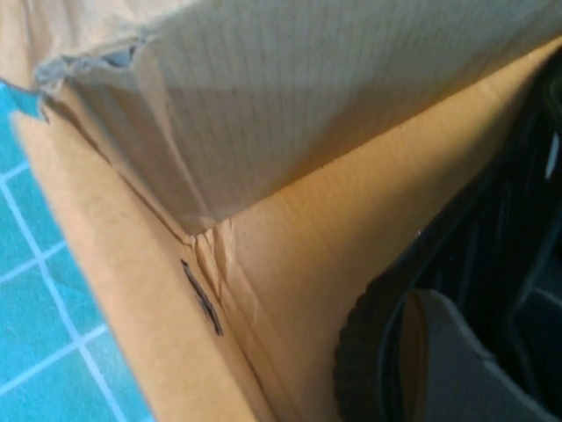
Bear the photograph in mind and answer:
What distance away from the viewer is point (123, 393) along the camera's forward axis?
21.9 centimetres

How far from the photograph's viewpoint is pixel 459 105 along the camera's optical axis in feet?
0.761

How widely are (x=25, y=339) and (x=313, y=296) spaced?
0.125 metres

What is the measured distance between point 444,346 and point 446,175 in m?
0.154

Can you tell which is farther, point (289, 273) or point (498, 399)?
point (289, 273)

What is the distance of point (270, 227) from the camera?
0.217 m

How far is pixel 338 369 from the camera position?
0.647ft

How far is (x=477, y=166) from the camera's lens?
22.8 cm

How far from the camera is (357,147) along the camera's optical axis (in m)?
0.227

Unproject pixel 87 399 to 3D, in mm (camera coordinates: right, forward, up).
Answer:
(-78, 219, -74)

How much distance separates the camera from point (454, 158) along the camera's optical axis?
0.228 metres

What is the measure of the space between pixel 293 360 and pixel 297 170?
0.240ft

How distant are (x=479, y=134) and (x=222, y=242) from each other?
0.120 meters

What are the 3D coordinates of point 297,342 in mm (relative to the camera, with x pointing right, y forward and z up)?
(8, 203, -48)

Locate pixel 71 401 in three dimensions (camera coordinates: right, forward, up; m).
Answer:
(-0.085, 0.220, -0.075)

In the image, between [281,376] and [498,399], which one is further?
[281,376]

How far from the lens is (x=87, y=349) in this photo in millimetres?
225

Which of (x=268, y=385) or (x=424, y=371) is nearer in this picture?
(x=424, y=371)

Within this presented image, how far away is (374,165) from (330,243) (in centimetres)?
3.9

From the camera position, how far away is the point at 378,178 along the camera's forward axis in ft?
0.734

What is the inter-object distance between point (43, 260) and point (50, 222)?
0.057 ft
